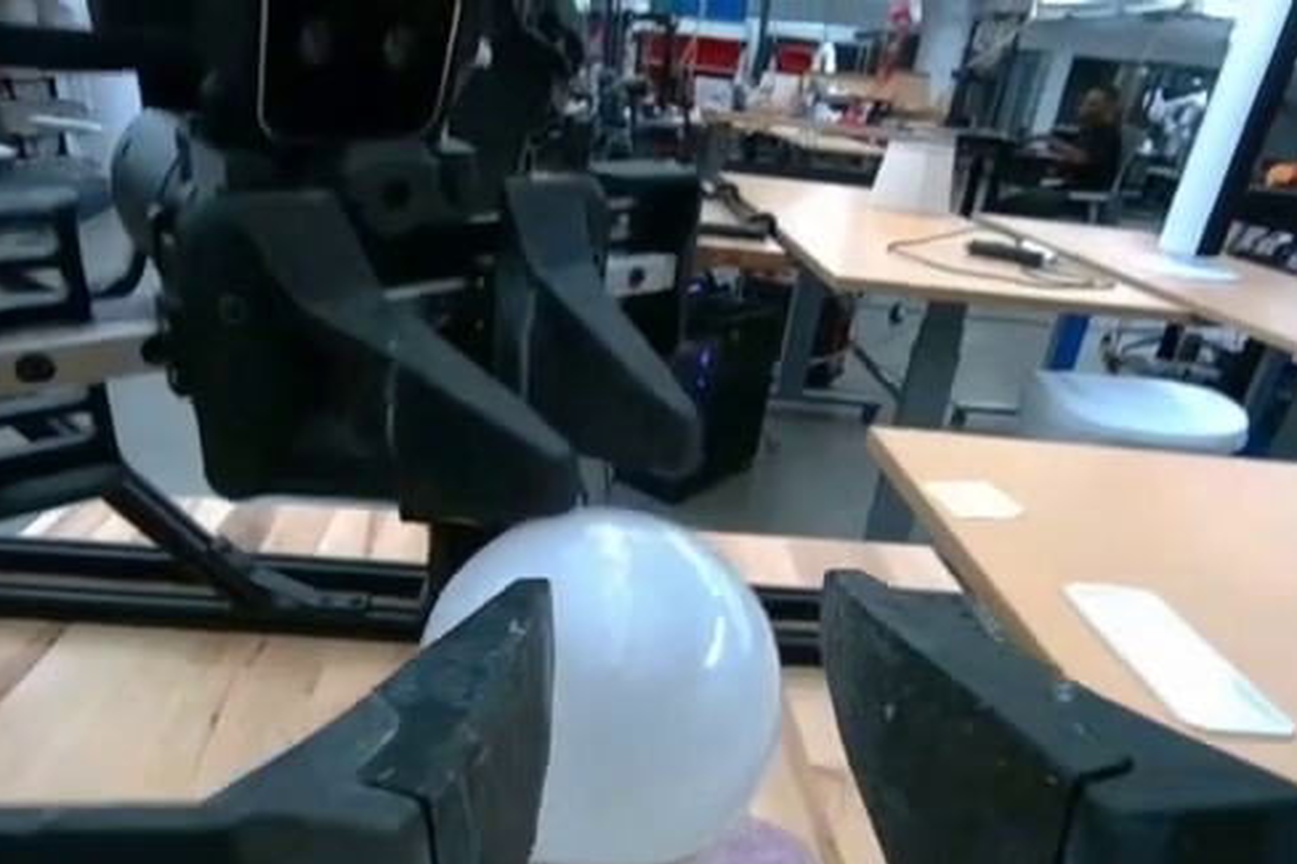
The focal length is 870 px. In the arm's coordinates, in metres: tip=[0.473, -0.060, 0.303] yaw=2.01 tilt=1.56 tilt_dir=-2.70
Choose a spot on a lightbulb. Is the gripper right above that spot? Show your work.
Lightbulb: at (625, 663)
Going straight down, the gripper lands at: (662, 816)
Error right in the image ≈ -0.007 m
Error up in the image ≈ 0.010 m
Image right, in the arm's axes = (cos(yaw), sin(yaw)) = (cos(2.01), sin(2.01)) = (-0.425, 0.905)
Image up, in the arm's axes = (-sin(yaw), cos(yaw)) = (-0.905, -0.425)
Move = error right × image right + error up × image up = -0.007 × (-0.425, 0.905) + 0.010 × (-0.905, -0.425) = (-0.006, -0.011) m
Goal = tip + move = (0.473, -0.060) + (-0.006, -0.011) = (0.467, -0.071) m
Length of the move = √((-0.006)² + (-0.011)²) = 0.013 m
Lined up (within 0.02 m)? 0.013 < 0.02, so yes
